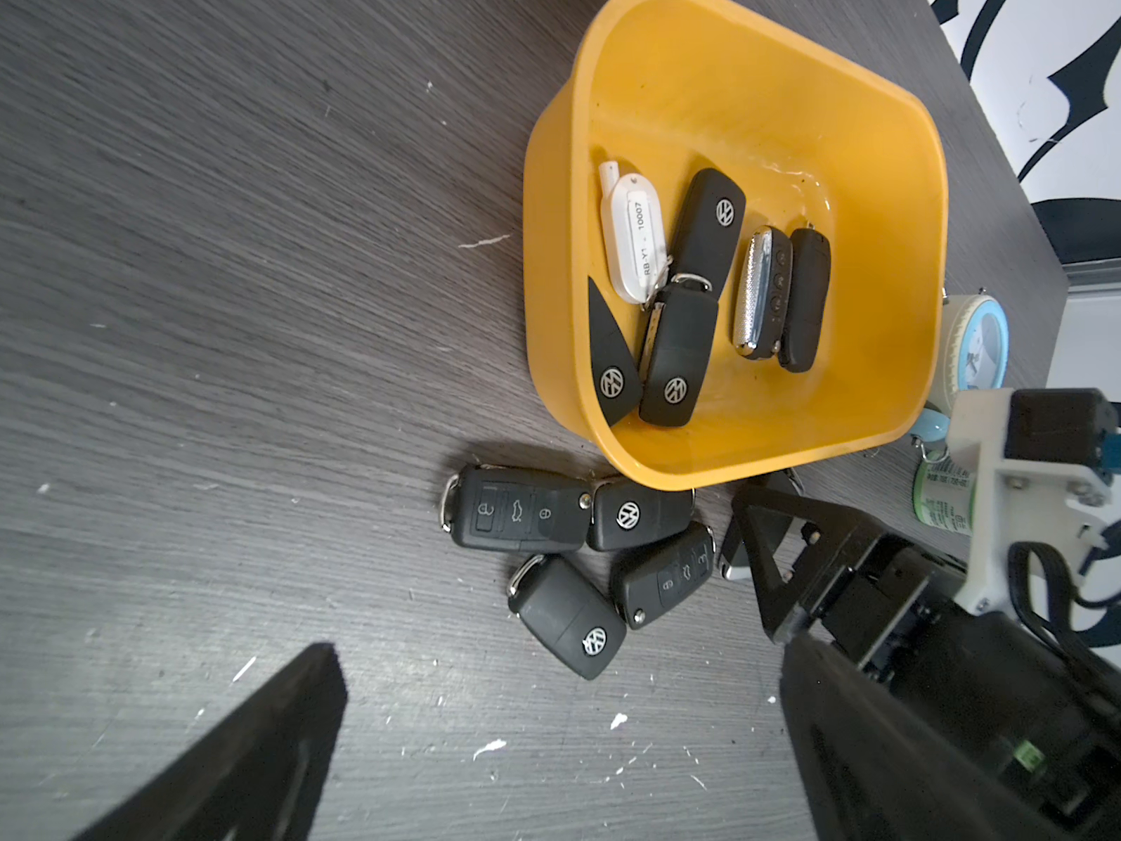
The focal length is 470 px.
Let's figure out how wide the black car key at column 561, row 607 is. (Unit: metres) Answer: 0.033 m.
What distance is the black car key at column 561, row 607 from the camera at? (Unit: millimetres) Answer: 215 mm.
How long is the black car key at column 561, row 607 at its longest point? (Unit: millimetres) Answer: 64 mm.
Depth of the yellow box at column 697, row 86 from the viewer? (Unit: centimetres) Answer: 20.7 cm.
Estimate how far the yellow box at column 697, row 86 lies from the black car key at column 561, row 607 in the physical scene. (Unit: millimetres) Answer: 225 mm.
